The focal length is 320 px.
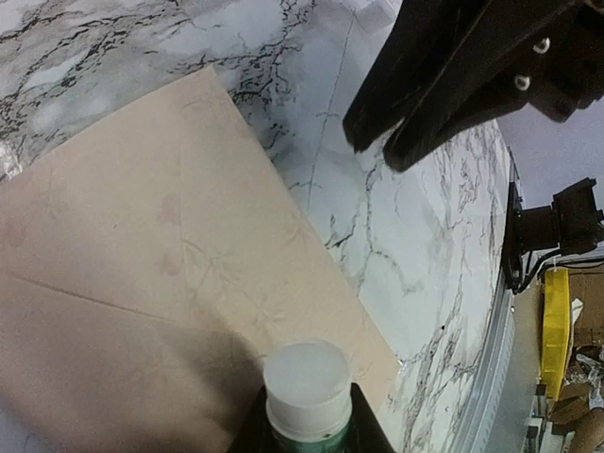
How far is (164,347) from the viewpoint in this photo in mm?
78

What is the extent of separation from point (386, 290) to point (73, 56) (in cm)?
16.0

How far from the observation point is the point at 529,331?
1.516 feet

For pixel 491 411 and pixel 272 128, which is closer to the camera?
pixel 272 128

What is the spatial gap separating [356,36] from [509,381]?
42.6 cm

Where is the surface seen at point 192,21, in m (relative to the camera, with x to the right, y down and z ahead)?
(-0.044, -0.080, 0.097)

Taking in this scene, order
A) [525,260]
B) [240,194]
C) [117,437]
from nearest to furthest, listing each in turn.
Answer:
[117,437] → [240,194] → [525,260]

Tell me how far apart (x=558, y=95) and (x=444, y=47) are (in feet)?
0.210

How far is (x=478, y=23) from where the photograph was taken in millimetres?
64

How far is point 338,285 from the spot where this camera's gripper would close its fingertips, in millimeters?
49

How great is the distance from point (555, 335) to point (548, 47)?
703 millimetres

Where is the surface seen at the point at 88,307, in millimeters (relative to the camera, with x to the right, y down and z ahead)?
(-55, 19, 66)

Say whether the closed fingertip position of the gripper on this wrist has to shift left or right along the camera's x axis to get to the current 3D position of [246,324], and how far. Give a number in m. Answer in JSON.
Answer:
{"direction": "left", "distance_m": 0.020}

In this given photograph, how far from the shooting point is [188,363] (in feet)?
0.267

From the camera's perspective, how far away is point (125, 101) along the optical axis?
7.9 centimetres

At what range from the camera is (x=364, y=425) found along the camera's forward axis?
68mm

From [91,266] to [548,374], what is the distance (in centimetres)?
89.8

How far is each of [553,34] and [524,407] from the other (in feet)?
2.023

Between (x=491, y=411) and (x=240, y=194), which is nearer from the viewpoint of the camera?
(x=240, y=194)

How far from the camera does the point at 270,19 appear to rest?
0.125 meters

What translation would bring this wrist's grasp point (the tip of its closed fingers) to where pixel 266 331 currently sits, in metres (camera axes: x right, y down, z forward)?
(-0.015, -0.021, 0.008)

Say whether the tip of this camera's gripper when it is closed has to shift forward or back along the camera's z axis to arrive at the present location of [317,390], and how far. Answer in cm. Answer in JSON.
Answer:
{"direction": "back", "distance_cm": 3.8}

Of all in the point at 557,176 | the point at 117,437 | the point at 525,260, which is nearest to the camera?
the point at 117,437

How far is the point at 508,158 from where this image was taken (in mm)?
466

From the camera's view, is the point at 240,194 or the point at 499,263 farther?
the point at 499,263

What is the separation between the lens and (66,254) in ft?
0.210

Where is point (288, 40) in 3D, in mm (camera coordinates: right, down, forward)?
(-9, -90, 131)
